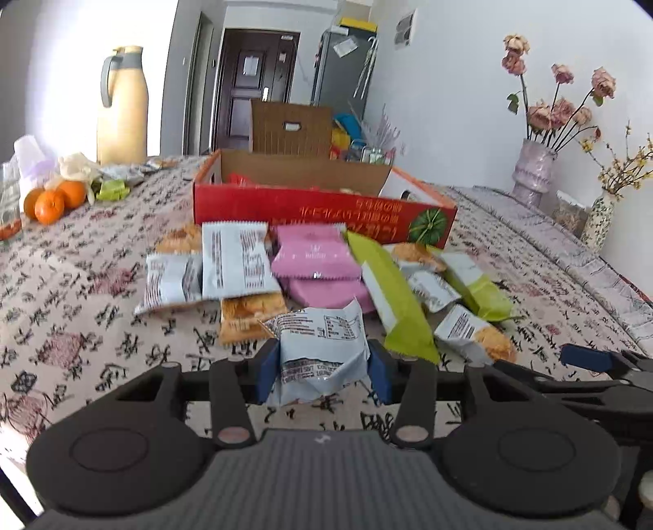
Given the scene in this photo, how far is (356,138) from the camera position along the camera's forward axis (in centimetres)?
266.0

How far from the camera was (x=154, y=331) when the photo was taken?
0.201m

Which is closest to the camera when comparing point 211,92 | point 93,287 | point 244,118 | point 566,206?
point 93,287

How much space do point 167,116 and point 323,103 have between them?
159.8 centimetres

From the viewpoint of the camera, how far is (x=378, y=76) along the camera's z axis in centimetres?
251.7

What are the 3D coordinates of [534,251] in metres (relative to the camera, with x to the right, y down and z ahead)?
(0.428, -0.041, 0.512)

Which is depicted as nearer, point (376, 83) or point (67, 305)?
point (67, 305)

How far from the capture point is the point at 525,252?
49.4 cm

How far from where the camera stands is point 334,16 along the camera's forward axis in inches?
135.45

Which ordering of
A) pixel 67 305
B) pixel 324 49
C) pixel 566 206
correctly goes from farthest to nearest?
pixel 324 49 > pixel 566 206 > pixel 67 305

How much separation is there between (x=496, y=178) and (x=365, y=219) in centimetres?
105.8

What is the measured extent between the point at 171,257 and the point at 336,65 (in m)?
3.201

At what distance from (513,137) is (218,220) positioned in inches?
46.97

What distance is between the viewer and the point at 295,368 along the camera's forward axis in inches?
4.92

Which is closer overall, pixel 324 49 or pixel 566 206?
pixel 566 206

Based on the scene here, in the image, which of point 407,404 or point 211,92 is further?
point 211,92

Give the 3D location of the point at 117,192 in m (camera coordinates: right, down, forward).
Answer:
(-0.338, -0.129, 0.403)

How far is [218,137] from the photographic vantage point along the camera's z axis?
169.55 inches

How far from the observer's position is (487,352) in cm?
21.3

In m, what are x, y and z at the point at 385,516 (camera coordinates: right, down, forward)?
(0.010, 0.040, 0.037)

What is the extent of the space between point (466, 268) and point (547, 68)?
102.7cm

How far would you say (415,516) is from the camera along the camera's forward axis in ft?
0.118

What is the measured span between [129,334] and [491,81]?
5.087 feet
